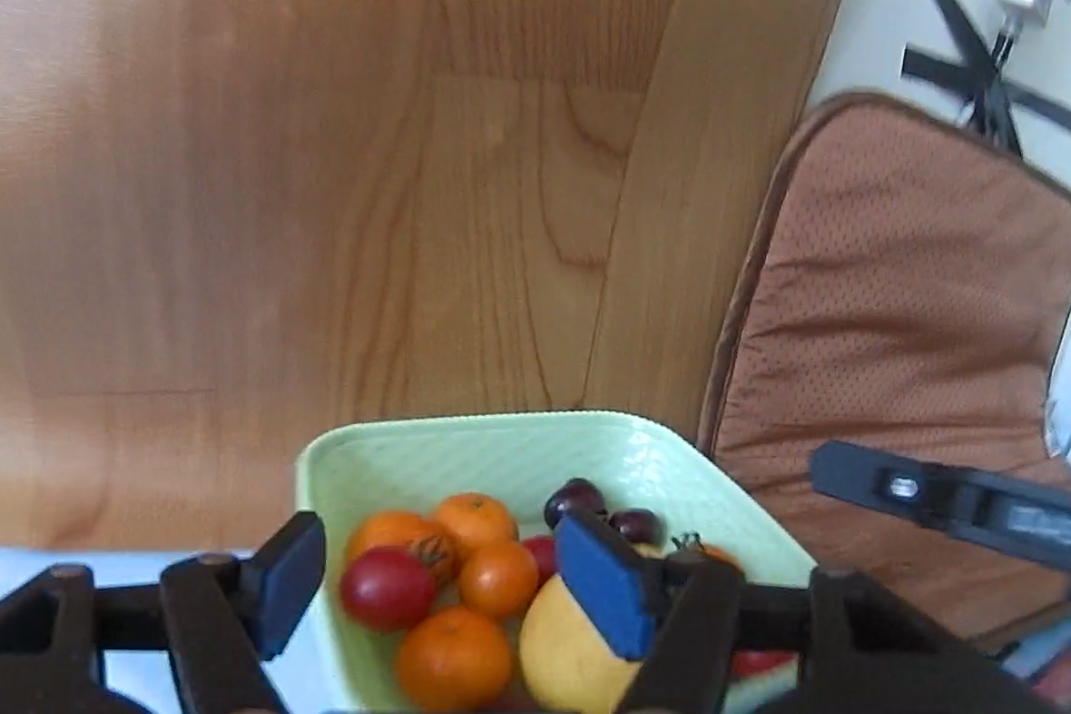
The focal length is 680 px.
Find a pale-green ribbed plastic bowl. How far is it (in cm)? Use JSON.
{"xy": [356, 471], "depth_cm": 27.9}
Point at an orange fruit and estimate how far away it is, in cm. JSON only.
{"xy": [457, 659], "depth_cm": 19.4}
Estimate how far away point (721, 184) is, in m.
0.28
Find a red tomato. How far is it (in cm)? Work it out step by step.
Location: (387, 590)
Opposite edges: (346, 568), (429, 610)
Apparent size = √((429 - 346)² + (610 - 568)²) = 93 px
Physical size ≈ 3.0 cm
Distance from the camera = focal length · physical size / apparent size = 680 · 3.0 / 93 = 21.9 cm
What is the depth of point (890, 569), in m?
0.27
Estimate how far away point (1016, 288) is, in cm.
33.4
